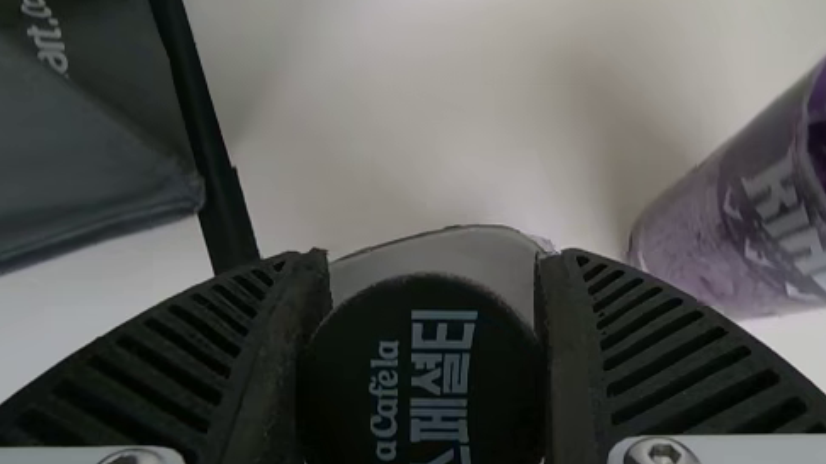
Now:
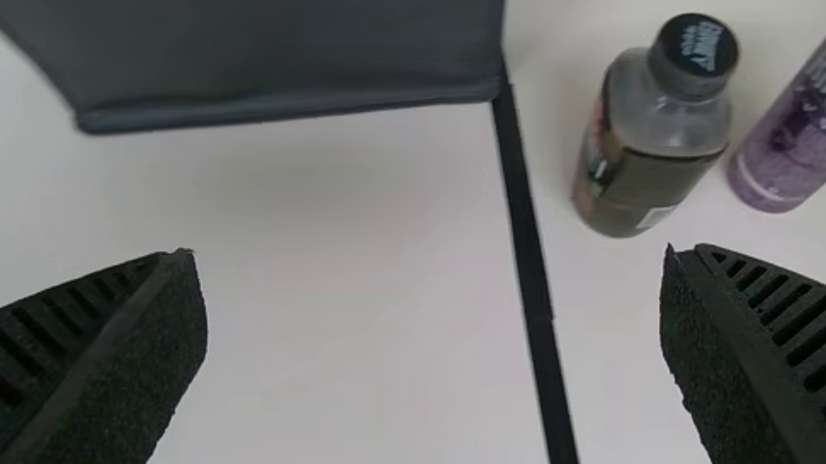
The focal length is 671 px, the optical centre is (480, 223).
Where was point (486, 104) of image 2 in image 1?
[191, 218]
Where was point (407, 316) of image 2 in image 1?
out of view
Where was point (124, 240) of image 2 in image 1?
out of view
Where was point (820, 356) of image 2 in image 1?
on the gripper
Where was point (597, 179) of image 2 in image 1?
hidden
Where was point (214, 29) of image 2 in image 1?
out of view
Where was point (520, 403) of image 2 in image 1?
out of view
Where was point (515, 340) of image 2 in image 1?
out of view
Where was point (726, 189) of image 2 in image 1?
hidden
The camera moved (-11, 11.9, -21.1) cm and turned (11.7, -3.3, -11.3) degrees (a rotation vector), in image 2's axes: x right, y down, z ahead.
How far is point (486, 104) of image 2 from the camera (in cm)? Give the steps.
In image 1: (191, 218)
Lens distortion: small
Without the rotation = (191, 218) rotated by (-11.7, 3.3, 11.3) degrees = (226, 302)
Shift in x = 226 - 486 = -260 px
Pixels from centre = 226 - 480 = -254 px
Depth = (focal length * move right - pixels from centre * move ahead) / shift = (671 * (-11) - (-254) * (-21.1)) / (-260) = (-7381 - 5359.4) / (-260) = -12740.4 / (-260) = 49.0 cm
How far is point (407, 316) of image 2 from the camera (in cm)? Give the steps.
In image 1: out of view, so can't triangulate
Estimated depth: about 41.8 cm
